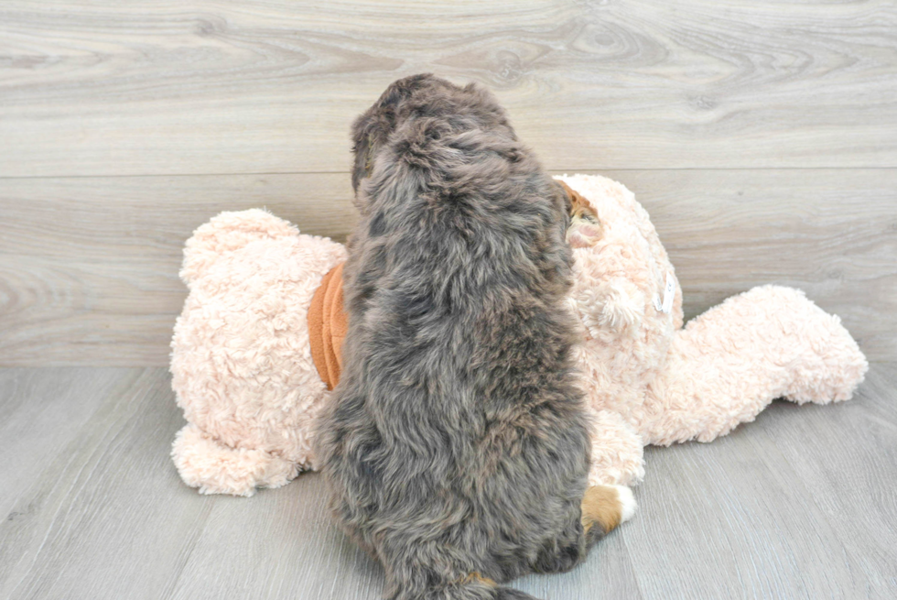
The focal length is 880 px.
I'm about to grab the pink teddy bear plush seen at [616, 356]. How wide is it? 25.4 cm
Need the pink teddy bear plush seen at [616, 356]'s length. 57.0 cm
